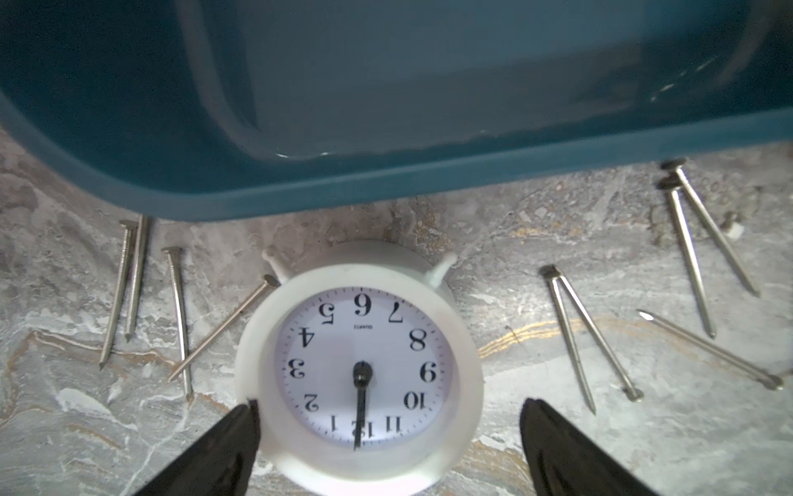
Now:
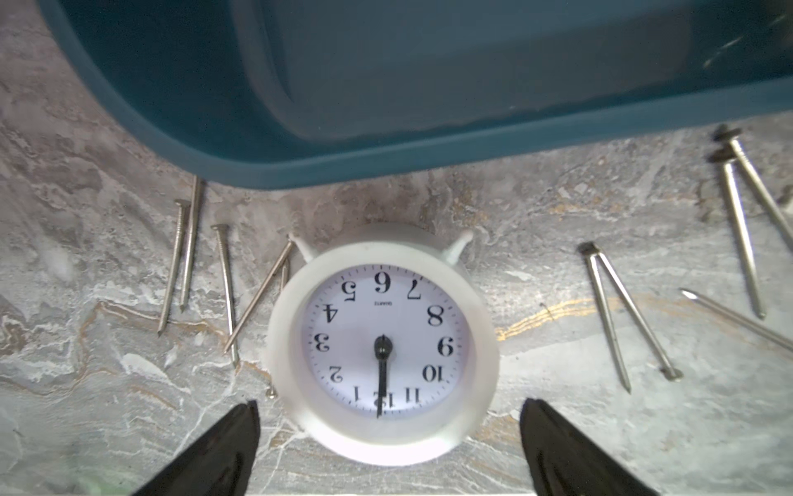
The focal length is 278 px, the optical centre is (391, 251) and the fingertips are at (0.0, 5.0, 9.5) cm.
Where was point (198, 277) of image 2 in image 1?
[146, 303]
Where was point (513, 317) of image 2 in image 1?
[479, 341]
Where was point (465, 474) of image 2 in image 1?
out of view
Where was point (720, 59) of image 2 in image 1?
[666, 95]
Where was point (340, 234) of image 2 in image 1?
[302, 257]
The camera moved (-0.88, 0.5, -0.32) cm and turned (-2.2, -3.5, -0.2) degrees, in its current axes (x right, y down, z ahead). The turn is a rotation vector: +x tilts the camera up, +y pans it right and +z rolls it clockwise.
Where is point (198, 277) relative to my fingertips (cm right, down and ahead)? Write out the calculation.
In image 1: (146, 303)
Lens distortion: small
Corrected for the turn = (146, 303) rotated by (2.2, 3.5, 0.2) degrees = (176, 289)
Parallax in x = 176 - 198 = -22 px
Pixels from centre = 176 - 391 = -215 px
Depth = (focal length × move right - pixels from centre × move ahead) / parallax = (278 × (-0.88) - (-215) × (-0.32)) / (-22) = (-244.64 - 68.8) / (-22) = -313.44 / (-22) = 14.2 cm
Right of the camera = (x - centre x) × depth / focal length = (198 - 391) × 14.2 / 278 = -9.9 cm
Down from the camera = (y - centre y) × depth / focal length = (277 - 251) × 14.2 / 278 = 1.3 cm
Offset = (right, down, depth) - fingertips = (-9.9, 1.3, 14.2) - (0.0, 5.0, 9.5) = (-9.9, -3.7, 4.7) cm
Would closing now pinch that exact spot? no
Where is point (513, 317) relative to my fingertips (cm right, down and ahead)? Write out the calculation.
In image 1: (479, 341)
Lens distortion: small
Corrected for the turn = (479, 341) rotated by (2.2, 3.5, 0.2) degrees = (497, 331)
Parallax in x = 497 - 513 = -16 px
Pixels from centre = 497 - 391 = 106 px
Depth = (focal length × move right - pixels from centre × move ahead) / parallax = (278 × (-0.88) - 106 × (-0.32)) / (-16) = (-244.64 - (-33.92)) / (-16) = -210.72 / (-16) = 13.2 cm
Right of the camera = (x - centre x) × depth / focal length = (513 - 391) × 13.2 / 278 = 5.8 cm
Down from the camera = (y - centre y) × depth / focal length = (317 - 251) × 13.2 / 278 = 3.1 cm
Offset = (right, down, depth) - fingertips = (5.8, 3.1, 13.2) - (0.0, 5.0, 9.5) = (5.8, -1.9, 3.7) cm
Would closing now pinch that exact spot? no
